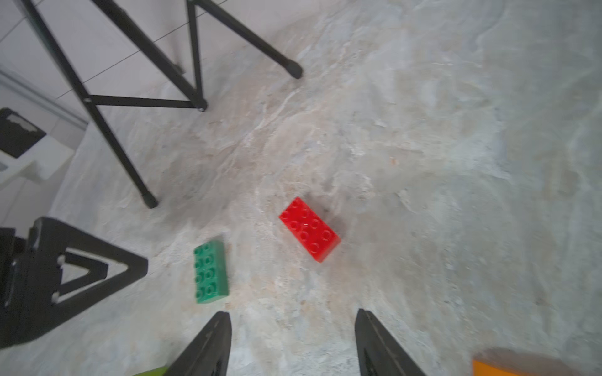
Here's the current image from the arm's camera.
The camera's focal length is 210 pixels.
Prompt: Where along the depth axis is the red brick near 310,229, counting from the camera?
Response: 0.218 m

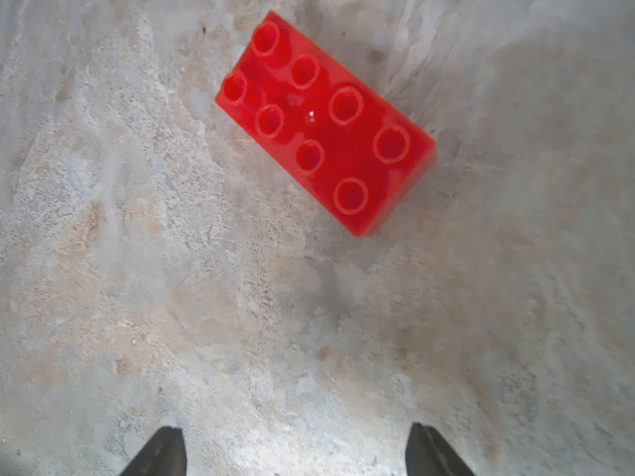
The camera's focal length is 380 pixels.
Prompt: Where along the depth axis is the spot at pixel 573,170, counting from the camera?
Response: 0.107 m

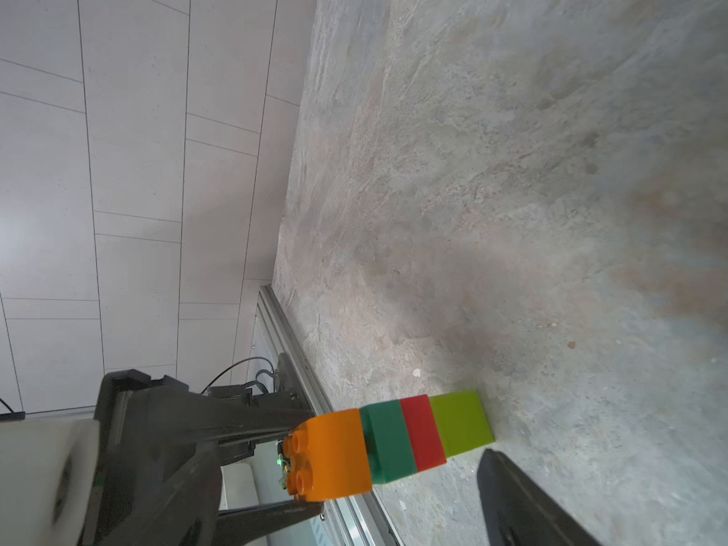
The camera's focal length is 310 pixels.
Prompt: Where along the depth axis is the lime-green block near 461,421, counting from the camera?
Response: 0.185 m

